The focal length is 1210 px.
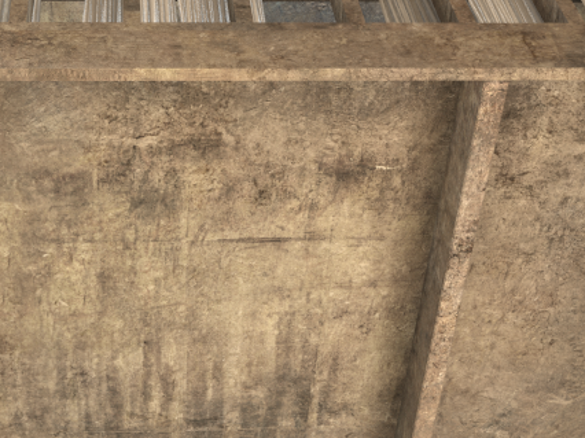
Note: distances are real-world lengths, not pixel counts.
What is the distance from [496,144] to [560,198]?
0.87 m

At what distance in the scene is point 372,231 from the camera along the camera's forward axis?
10.6 meters

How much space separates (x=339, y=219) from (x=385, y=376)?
2.02 meters

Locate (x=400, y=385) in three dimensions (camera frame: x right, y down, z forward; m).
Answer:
(1.05, 1.63, 11.82)

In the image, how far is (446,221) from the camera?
10.3 metres

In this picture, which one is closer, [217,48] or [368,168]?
[217,48]

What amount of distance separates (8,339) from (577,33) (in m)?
5.58

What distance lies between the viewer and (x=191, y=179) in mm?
10092

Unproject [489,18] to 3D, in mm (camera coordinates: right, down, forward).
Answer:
(1666, -1695, 10548)

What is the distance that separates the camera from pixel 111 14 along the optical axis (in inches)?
396

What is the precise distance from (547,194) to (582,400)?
2686mm

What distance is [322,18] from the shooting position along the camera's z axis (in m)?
14.1

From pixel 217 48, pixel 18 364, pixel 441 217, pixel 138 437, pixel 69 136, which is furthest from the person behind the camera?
pixel 138 437

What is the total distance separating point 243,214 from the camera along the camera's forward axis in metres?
10.4

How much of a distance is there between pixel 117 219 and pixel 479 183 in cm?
303

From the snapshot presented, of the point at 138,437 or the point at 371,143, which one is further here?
the point at 138,437

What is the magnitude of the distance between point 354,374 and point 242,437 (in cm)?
136

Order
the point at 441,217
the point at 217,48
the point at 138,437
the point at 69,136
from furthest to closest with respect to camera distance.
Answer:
the point at 138,437 → the point at 441,217 → the point at 69,136 → the point at 217,48

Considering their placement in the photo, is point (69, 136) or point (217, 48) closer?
point (217, 48)

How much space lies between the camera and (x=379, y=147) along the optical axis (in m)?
10.1

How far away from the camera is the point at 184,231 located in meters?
10.4

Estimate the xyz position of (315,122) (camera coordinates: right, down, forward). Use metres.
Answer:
(0.18, -0.77, 9.91)

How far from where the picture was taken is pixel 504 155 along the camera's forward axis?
10.3 m
